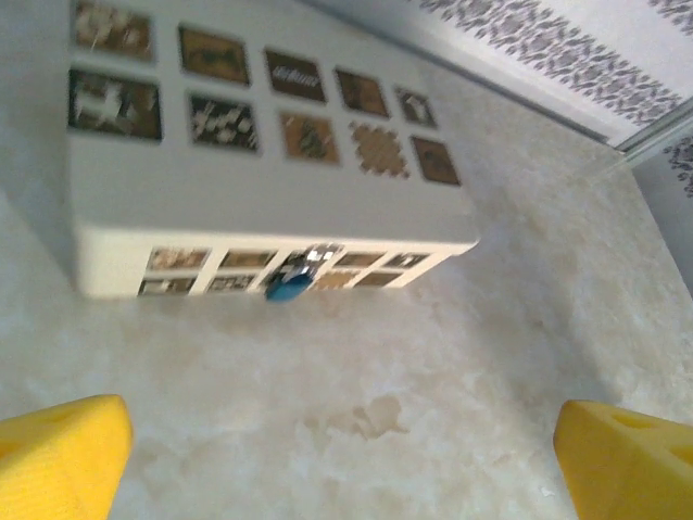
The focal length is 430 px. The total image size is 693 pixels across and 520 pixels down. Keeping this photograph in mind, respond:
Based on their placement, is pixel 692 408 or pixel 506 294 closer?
pixel 506 294

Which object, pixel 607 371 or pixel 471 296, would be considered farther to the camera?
pixel 607 371

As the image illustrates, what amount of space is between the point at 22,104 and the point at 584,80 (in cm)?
71.9

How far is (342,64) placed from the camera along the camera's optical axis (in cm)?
29.9

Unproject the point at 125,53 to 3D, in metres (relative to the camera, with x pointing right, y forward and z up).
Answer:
(-0.111, 0.212, 0.104)

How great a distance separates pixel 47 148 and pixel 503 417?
1.248 feet

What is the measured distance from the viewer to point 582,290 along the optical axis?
49.5 cm

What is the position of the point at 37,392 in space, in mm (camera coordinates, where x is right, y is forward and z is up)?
(-151, 203, -65)

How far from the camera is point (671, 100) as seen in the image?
0.716m

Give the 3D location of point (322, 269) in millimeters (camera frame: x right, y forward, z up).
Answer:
(-16, 276, -6)

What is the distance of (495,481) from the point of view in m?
0.316

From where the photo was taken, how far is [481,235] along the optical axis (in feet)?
1.449

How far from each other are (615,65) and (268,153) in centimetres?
64.9

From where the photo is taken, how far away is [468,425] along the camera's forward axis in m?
0.327

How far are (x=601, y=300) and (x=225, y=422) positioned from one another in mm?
458

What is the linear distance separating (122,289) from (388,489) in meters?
0.204

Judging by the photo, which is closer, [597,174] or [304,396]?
[304,396]

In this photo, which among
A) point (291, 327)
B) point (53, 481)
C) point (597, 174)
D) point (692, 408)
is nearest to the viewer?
point (53, 481)

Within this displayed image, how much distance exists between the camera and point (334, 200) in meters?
0.241

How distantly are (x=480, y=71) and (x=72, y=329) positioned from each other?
61.0cm

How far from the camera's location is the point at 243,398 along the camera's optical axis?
252mm

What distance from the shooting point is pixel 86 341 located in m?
0.223

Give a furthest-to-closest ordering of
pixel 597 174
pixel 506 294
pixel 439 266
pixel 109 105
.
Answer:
pixel 597 174 > pixel 506 294 > pixel 439 266 > pixel 109 105
